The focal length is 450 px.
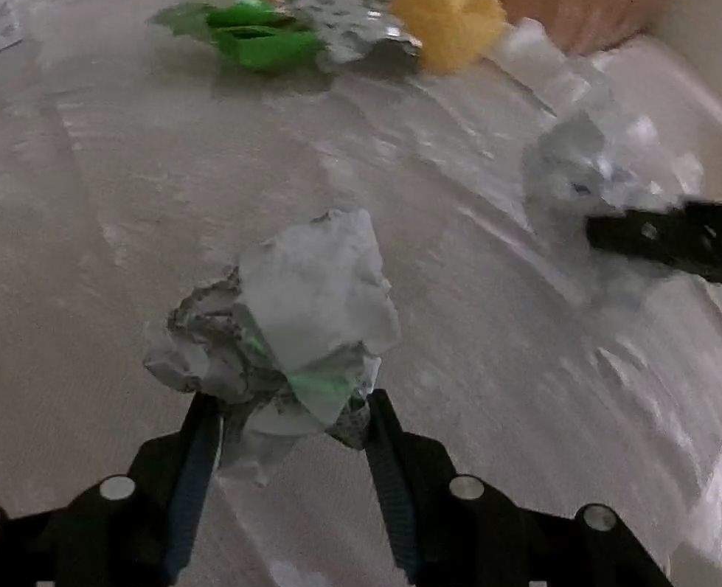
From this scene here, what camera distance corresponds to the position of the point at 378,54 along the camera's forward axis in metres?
0.271

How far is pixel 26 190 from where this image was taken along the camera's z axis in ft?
0.597

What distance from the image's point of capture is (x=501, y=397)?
18.9cm

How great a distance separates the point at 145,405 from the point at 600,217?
0.202 metres

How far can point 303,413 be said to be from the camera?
95 millimetres

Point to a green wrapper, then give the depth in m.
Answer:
(257,31), 0.217 m

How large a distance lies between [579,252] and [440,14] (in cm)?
17.6

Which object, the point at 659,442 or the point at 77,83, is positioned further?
the point at 77,83

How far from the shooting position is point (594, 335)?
0.213 m

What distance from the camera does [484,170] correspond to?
0.242 meters

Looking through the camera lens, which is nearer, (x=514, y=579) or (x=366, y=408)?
(x=514, y=579)

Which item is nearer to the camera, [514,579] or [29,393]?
[514,579]

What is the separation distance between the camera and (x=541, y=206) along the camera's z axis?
183 mm

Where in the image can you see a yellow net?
[449, 20]

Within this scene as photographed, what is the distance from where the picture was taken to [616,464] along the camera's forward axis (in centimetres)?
18.6

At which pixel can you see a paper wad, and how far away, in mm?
(290, 318), 96 mm

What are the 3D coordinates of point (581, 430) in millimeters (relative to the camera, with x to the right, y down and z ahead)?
(107, 63, 190)

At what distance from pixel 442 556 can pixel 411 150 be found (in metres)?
0.211

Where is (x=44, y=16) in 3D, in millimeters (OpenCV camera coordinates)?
(-236, -223, 238)

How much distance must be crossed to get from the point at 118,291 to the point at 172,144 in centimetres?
8.6
